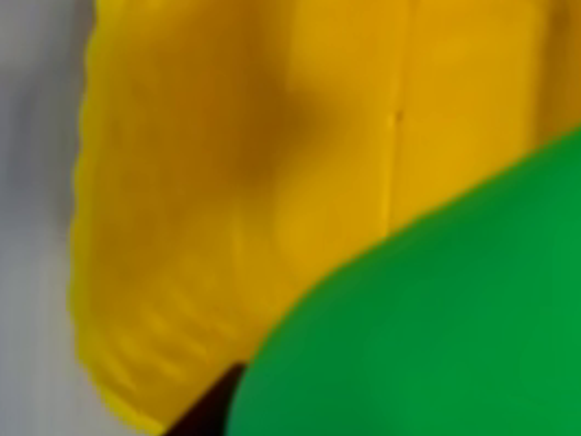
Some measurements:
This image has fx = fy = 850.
1. Camera distance of the point at x=64, y=419?
1. 0.22 m 2. 0.36 m
2
2. what is distance of the point at x=281, y=228 to the camera
1. 0.24 m 2. 0.48 m 3. 0.34 m 4. 0.17 m
3
3. Can you measure the point at x=209, y=47 to the point at x=281, y=228?
1. 0.08 m 2. 0.04 m 3. 0.06 m 4. 0.03 m
1
4. how far away is the point at x=575, y=7 from the camera in this shot
1. 0.17 m 2. 0.32 m
2
